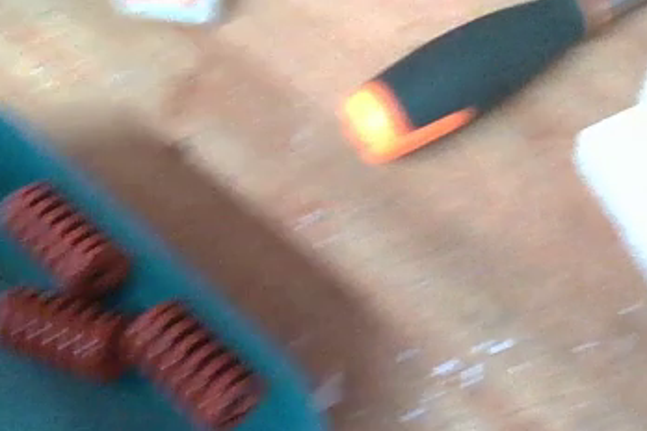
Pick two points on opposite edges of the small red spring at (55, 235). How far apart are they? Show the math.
Real size ~ 5.9 cm
Edge pixels: (12, 196), (113, 288)
Size in the image = sqrt((113 - 12)**2 + (288 - 196)**2) = 137 px
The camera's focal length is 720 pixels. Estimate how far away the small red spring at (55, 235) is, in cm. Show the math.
Depth = focal length * real size / size in the image = 720 * 5.9 / 137 = 31.0 cm
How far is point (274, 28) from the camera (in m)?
0.357
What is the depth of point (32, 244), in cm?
30.5
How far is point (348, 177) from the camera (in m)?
0.326
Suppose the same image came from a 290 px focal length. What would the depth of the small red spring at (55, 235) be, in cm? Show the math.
Depth = focal length * real size / size in the image = 290 * 5.9 / 137 = 12.5 cm
